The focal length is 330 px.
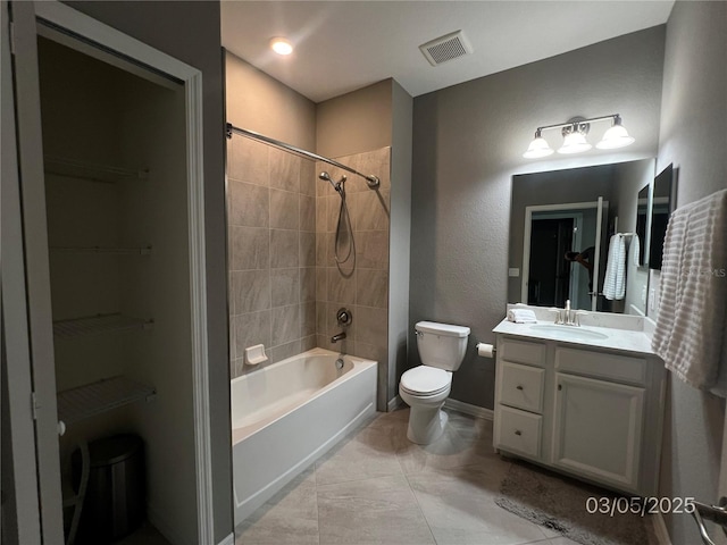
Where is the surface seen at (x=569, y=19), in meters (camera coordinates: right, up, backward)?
(1.17, 1.44, -1.85)

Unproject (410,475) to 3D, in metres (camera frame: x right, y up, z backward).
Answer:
(0.28, -1.22, -1.96)

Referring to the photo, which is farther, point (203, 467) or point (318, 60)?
point (318, 60)

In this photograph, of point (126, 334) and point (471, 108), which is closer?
point (126, 334)

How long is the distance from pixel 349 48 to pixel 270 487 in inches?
106

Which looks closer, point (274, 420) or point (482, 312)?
point (274, 420)

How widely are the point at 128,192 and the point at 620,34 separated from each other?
288 centimetres

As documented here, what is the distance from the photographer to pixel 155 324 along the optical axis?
4.74 feet

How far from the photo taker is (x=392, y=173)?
8.33ft

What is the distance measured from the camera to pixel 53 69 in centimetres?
140

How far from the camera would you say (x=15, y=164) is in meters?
0.74

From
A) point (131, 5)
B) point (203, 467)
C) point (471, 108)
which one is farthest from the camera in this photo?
point (471, 108)

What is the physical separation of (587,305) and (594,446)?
0.87 m

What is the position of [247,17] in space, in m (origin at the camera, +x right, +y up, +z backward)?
(-0.66, 1.44, -1.84)

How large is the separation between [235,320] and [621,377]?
234 cm

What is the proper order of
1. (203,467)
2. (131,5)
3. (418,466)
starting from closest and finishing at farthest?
(131,5) → (203,467) → (418,466)

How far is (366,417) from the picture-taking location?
258 cm

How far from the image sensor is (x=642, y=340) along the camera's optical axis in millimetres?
1812

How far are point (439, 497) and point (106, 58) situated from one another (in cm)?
241

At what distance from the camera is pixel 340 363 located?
276 centimetres

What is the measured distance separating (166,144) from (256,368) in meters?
1.71

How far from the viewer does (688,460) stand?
1.23m

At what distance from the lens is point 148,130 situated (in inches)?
55.0
